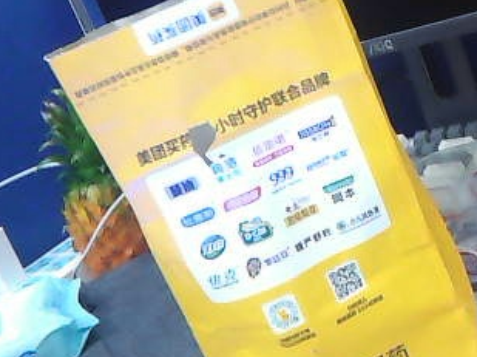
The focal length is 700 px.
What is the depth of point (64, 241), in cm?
91.8
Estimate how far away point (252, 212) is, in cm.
39.2
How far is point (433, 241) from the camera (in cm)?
41.2
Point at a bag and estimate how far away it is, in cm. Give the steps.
Position in the image: (229, 107)
Edge pixels: (158, 263), (402, 151)
Apparent span = sqrt((402 - 158)^2 + (263 - 151)^2) = 268 px
Real span ≈ 15.6 cm
Depth = focal length * real span / apparent span = 700 * 15.6 / 268 = 40.7 cm
